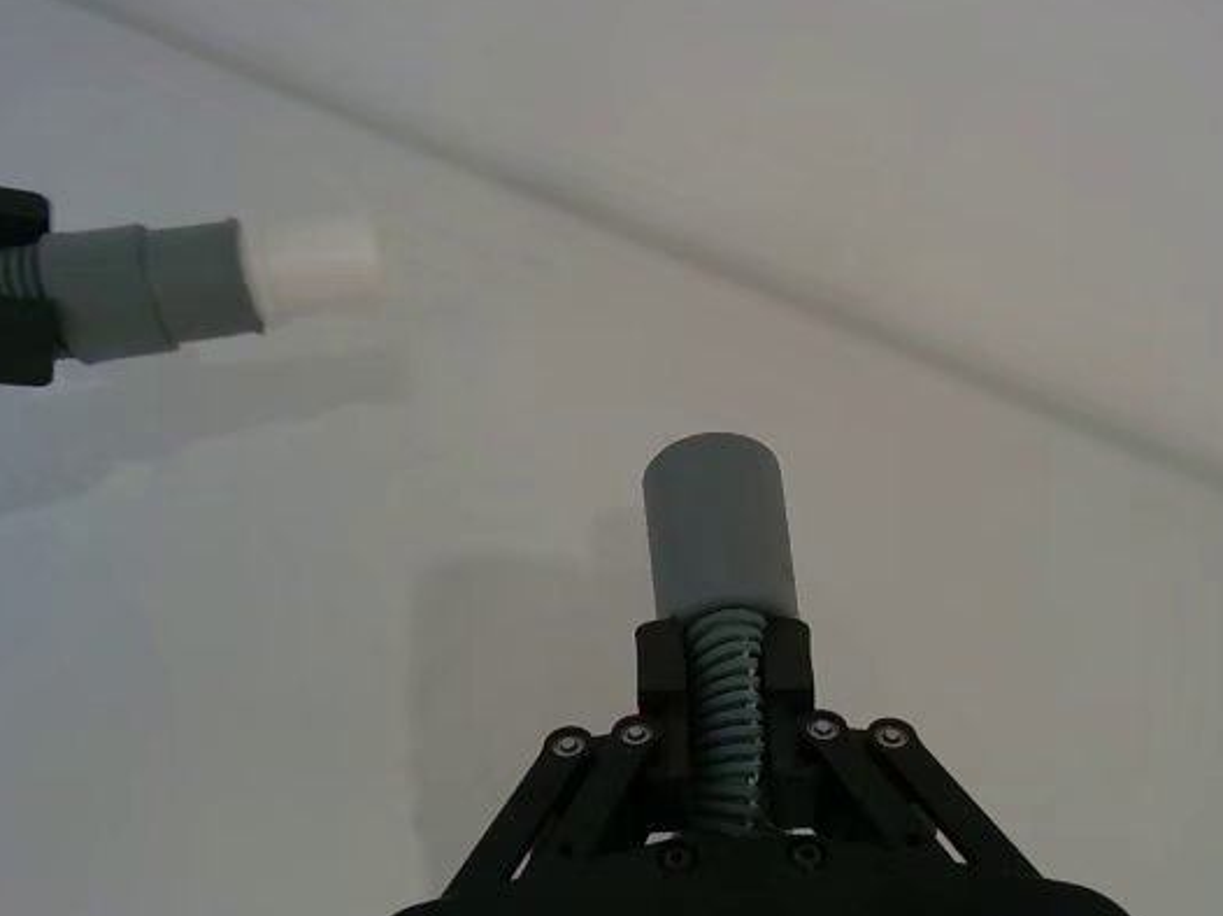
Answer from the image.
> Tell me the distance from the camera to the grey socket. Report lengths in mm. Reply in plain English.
I'd say 162 millimetres.
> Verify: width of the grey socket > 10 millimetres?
Yep
